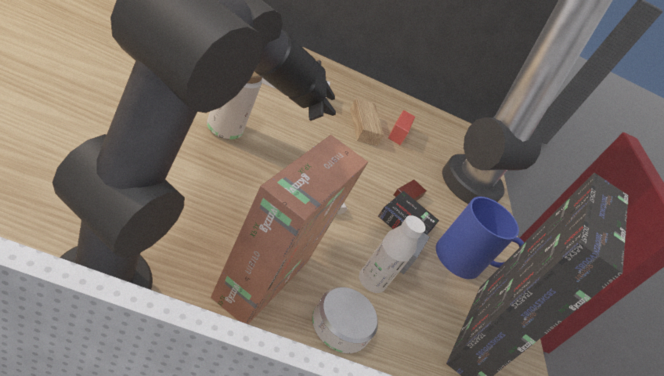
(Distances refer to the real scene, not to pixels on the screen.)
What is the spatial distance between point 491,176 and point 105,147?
2.516 feet

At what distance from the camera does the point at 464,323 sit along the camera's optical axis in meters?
0.802

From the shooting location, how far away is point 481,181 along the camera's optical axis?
103.8cm

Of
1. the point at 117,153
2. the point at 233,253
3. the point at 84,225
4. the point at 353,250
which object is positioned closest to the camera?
the point at 117,153

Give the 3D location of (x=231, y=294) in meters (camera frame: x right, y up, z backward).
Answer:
(-0.122, -0.129, -0.634)

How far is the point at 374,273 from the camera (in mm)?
755

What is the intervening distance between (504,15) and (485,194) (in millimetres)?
475

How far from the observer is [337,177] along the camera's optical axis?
0.591 m

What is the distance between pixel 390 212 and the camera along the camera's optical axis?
34.89 inches

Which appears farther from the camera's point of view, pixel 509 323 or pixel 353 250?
pixel 353 250

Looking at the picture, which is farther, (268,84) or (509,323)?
(268,84)

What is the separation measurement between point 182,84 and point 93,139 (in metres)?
0.145

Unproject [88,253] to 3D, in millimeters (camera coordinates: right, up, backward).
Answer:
(-241, -64, -515)

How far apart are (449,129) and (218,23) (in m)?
0.931

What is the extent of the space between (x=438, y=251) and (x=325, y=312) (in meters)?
0.301

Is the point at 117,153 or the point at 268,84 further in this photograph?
the point at 268,84

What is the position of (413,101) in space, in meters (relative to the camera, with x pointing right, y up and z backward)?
(0.197, 0.210, -1.268)

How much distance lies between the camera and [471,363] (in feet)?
2.339

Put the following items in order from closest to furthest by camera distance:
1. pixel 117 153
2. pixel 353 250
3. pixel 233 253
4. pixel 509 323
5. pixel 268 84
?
pixel 117 153
pixel 233 253
pixel 509 323
pixel 353 250
pixel 268 84

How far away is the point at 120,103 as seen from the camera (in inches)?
17.35

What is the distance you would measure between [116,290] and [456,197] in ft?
2.597

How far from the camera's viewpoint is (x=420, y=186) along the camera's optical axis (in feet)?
3.251

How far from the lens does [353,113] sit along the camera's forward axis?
3.585ft
